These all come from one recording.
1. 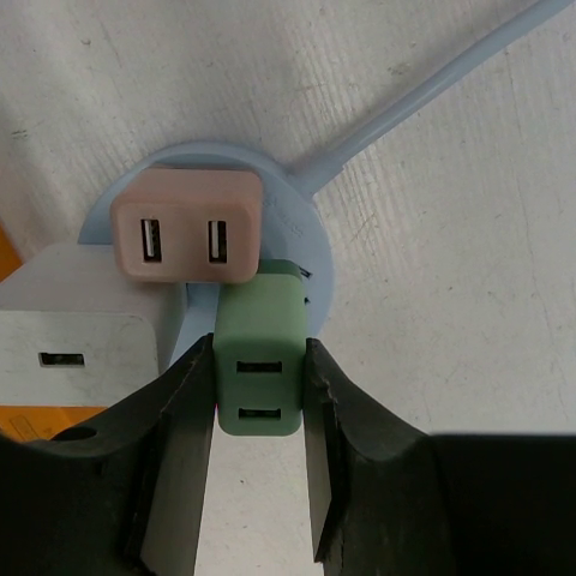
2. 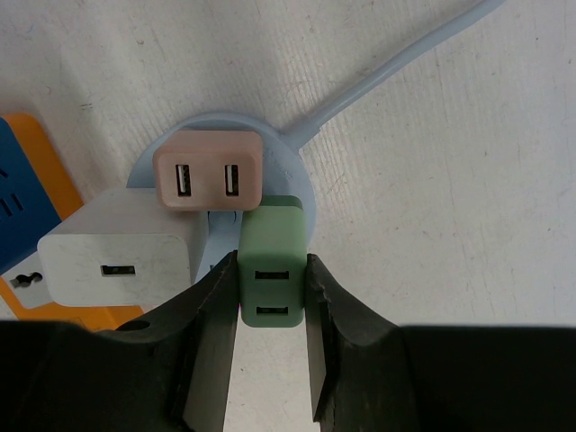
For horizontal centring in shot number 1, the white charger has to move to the right.
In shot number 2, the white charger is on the left.
